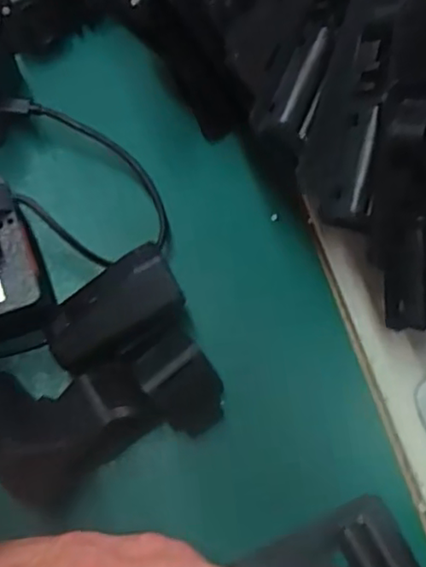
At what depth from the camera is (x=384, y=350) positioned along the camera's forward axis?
34.0 centimetres

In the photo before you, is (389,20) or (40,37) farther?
(40,37)

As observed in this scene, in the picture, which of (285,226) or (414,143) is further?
(285,226)

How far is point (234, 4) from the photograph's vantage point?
0.294 meters

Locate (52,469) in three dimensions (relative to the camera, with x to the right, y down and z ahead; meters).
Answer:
(-0.070, 0.082, 0.268)

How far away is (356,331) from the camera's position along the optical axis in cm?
34.5

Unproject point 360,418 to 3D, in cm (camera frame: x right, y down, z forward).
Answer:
(7.8, 7.2, 33.7)

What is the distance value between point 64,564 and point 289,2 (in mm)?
263

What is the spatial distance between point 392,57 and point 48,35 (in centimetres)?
20.1

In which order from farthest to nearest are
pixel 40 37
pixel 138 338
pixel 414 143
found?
pixel 40 37, pixel 138 338, pixel 414 143

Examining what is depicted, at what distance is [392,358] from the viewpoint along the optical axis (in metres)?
0.340

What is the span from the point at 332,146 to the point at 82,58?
17.7cm

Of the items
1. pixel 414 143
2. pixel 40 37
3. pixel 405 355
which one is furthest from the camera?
pixel 40 37

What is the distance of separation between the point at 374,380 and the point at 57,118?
221 millimetres

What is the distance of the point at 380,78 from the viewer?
0.916 feet

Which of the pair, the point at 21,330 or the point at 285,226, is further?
the point at 285,226

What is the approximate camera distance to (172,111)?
375 mm

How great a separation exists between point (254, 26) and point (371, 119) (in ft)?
0.211

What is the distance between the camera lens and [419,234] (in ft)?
0.942

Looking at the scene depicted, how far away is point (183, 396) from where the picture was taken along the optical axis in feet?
1.018

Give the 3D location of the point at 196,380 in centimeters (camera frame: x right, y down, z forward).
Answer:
(-0.8, 4.8, 31.2)

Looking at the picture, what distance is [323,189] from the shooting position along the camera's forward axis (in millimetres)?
290

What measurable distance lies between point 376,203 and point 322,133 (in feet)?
0.125
